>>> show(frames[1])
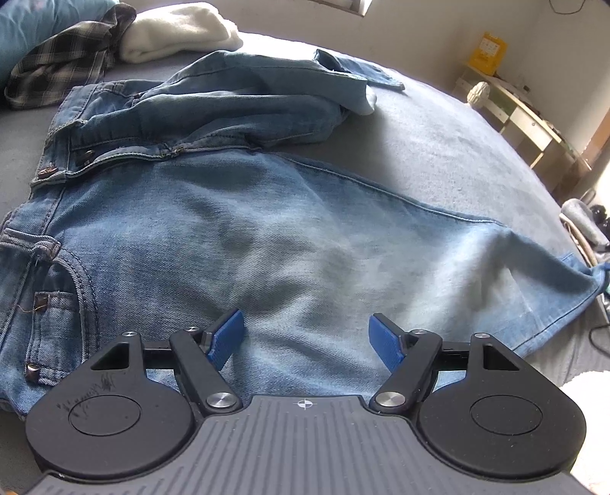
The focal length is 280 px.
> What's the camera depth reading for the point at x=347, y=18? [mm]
1091
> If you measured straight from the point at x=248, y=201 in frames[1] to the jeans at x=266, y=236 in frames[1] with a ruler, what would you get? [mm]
30
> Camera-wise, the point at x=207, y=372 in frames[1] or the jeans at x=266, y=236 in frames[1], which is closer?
point at x=207, y=372 in frames[1]
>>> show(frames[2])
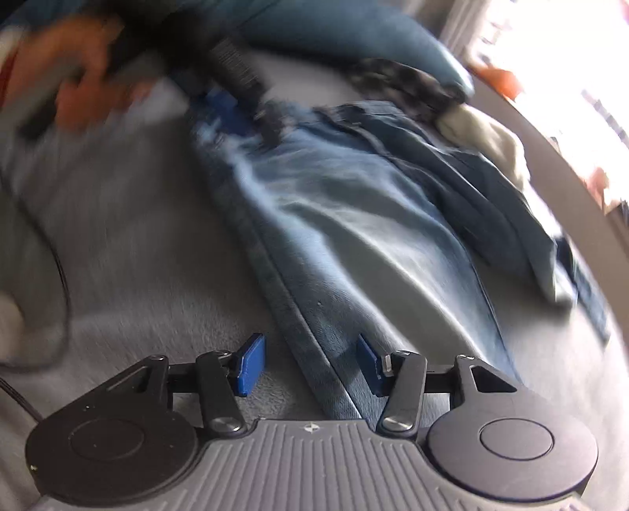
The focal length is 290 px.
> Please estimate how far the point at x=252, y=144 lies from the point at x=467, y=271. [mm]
224
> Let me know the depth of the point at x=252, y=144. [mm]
244
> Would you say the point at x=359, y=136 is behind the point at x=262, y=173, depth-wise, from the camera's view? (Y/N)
Y
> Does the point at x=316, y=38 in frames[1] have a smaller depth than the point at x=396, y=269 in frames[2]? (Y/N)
N
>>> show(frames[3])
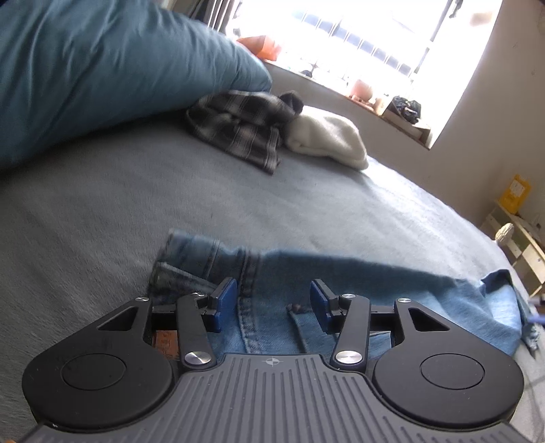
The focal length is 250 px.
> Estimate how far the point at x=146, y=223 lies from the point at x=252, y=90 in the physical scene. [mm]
493
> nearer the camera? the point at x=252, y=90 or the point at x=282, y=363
point at x=282, y=363
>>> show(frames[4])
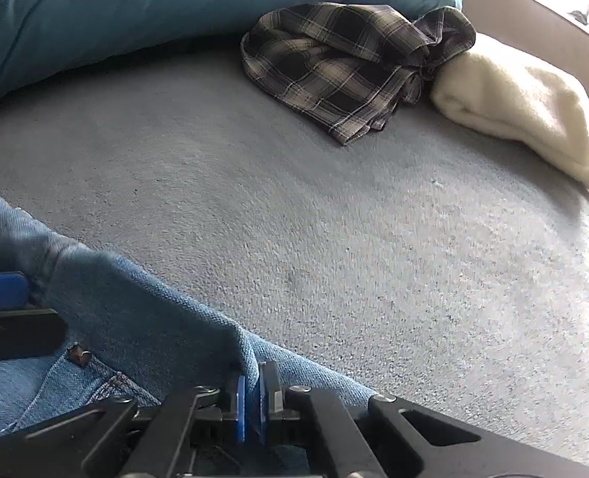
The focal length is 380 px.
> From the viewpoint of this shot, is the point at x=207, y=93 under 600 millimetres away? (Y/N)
Y
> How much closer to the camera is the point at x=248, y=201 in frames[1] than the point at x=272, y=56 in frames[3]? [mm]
1109
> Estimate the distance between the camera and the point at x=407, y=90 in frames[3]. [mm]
1716
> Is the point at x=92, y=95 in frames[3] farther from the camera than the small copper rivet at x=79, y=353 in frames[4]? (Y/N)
Y
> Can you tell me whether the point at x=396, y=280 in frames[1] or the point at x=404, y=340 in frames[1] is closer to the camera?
point at x=404, y=340 in frames[1]
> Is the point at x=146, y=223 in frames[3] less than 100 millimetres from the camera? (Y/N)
N
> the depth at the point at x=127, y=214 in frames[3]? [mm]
198
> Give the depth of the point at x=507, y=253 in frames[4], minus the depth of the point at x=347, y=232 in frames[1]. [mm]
44
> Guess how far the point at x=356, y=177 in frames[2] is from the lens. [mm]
249
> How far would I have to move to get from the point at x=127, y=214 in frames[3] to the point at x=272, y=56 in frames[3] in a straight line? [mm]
1498
